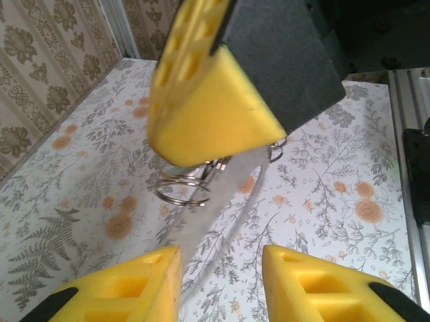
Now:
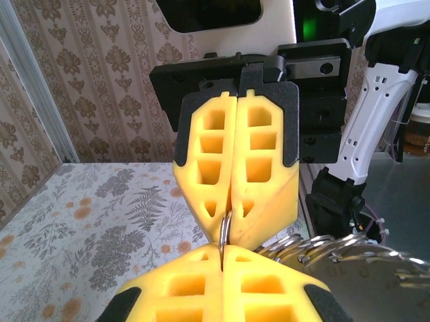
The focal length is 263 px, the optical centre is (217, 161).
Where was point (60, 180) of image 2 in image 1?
[120, 75]
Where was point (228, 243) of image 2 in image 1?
moved
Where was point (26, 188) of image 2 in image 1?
[88, 79]
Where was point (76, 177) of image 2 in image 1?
[135, 74]
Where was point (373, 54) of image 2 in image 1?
moved
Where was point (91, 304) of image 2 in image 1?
[147, 204]
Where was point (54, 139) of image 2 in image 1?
[114, 28]
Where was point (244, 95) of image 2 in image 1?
moved
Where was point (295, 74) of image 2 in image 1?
moved
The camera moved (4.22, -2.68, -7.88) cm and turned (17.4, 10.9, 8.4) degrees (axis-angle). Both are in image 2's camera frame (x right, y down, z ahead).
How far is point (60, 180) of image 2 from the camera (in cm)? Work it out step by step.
In image 1: (120, 75)
Lens distortion: small
Without the rotation = (120, 75) rotated by (-17.4, -10.9, -8.4) degrees = (57, 173)
Parallax in y = 173 − 180 = -7 px, too small to triangulate
Depth by eye ≈ 75.7 cm
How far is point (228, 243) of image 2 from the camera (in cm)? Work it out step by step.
In image 1: it moved, so can't triangulate
Depth by eye ≈ 9.0 cm
